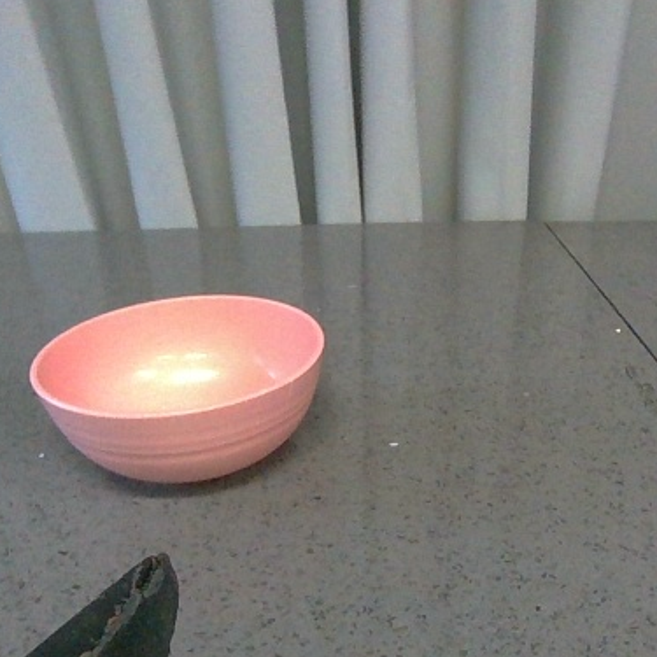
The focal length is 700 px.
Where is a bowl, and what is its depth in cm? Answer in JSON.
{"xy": [177, 388], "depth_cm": 39.1}
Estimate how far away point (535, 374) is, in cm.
42.7
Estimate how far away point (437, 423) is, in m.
0.379
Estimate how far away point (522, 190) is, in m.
0.732
